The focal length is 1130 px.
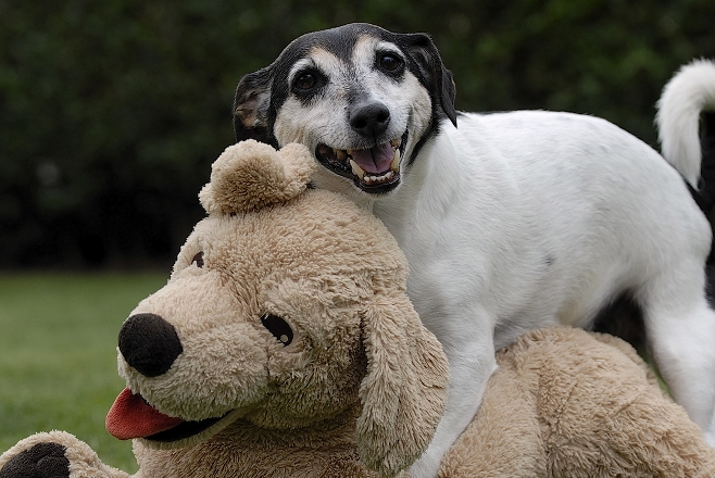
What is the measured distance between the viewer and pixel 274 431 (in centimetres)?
230

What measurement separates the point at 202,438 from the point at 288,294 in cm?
33

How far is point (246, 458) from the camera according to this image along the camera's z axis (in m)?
2.29

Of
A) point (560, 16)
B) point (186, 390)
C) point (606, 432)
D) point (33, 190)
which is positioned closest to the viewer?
point (186, 390)

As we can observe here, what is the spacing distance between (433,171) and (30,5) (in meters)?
8.92

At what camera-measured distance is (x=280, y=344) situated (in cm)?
213

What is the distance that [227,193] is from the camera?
2.28 meters

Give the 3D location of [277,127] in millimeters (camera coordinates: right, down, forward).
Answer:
(-204, -285, 2892)

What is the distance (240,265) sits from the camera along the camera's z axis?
2.17 m

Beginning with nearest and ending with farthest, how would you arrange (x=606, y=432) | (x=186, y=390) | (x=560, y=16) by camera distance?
(x=186, y=390) → (x=606, y=432) → (x=560, y=16)

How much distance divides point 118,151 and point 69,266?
2039mm

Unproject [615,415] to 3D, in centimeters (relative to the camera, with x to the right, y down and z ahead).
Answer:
(58, 40, 256)

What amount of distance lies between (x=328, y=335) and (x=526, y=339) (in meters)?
0.89

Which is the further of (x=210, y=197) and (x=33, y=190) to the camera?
(x=33, y=190)

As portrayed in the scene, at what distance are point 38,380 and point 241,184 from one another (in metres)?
4.09

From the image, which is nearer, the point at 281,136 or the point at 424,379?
the point at 424,379

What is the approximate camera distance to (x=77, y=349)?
712 centimetres

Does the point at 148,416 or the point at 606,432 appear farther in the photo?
the point at 606,432

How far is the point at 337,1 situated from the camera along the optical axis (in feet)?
32.2

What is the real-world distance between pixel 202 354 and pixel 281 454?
1.20 ft

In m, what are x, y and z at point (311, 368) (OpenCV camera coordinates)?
(-0.09, 0.24, 2.14)

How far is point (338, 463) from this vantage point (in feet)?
7.48

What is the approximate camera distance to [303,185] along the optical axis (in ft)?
7.62
